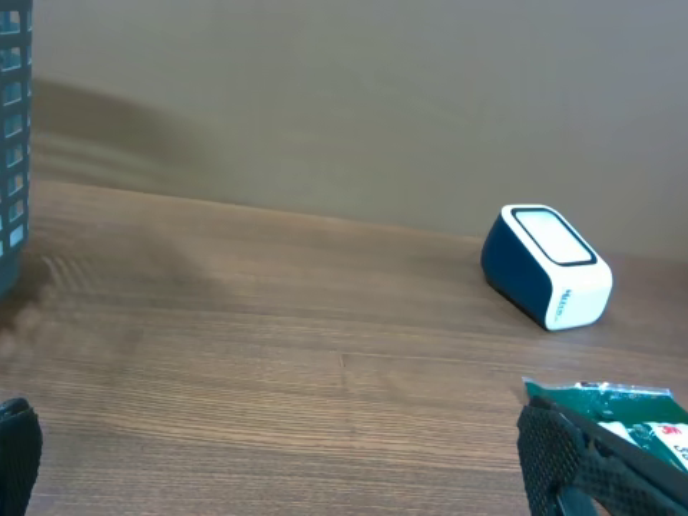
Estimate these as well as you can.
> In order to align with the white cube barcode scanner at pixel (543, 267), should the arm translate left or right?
Right.
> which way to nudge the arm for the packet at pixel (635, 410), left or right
Right.
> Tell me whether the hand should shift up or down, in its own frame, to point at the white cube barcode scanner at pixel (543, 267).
Down.
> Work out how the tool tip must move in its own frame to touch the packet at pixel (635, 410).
Right by 28.0 centimeters, down by 19.6 centimeters, forward by 20.4 centimeters.
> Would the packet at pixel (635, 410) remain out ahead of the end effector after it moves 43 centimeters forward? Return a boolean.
False
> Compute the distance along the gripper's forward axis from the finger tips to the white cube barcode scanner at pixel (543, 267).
Around 33.0 centimeters.
